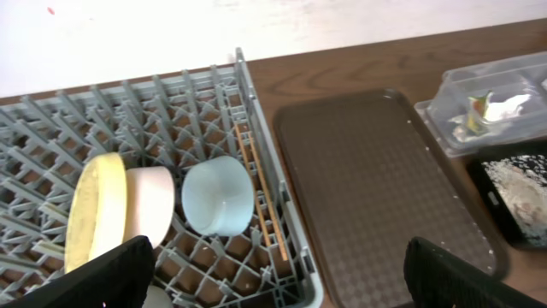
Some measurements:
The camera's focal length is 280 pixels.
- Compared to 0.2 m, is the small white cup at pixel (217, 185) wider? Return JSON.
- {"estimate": false}
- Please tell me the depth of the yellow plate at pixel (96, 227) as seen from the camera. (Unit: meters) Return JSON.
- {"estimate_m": 0.291}
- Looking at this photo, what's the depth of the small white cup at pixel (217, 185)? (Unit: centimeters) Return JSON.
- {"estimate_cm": 36.4}
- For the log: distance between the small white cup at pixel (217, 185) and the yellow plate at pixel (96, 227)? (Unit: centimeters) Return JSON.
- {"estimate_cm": 14.0}
